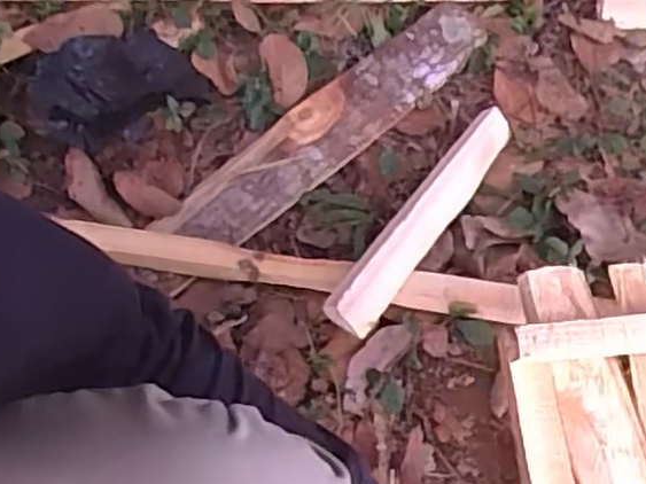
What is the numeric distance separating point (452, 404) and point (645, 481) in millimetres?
308

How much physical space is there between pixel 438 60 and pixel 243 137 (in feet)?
0.887

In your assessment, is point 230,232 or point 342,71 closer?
point 230,232

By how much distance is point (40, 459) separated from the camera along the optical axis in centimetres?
32.0

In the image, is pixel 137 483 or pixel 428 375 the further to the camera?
pixel 428 375

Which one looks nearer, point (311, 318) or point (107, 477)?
point (107, 477)

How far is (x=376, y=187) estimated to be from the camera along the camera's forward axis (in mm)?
941

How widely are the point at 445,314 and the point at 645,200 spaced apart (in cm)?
28.1

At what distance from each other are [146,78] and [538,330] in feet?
1.918

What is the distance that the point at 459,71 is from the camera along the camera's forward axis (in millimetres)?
1015

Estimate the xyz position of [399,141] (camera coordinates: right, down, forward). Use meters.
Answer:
(0.093, -0.121, 0.964)

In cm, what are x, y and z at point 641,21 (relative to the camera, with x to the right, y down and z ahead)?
(41.7, -28.9, 103.9)

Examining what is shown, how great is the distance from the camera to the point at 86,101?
89.1 cm

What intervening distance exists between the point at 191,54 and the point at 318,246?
0.287 m

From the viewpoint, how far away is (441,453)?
80.4cm

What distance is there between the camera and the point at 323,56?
99.5 centimetres

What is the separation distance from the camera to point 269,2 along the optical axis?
1018 mm

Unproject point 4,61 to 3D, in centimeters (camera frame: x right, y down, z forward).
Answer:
(-36.8, -20.9, 93.3)

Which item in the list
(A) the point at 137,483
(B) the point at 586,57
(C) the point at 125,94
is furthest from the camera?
(B) the point at 586,57

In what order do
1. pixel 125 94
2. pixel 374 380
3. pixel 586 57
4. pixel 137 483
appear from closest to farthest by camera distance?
pixel 137 483
pixel 374 380
pixel 125 94
pixel 586 57

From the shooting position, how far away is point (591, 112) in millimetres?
983

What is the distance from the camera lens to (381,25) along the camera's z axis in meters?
1.032

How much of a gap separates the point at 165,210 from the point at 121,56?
194 millimetres
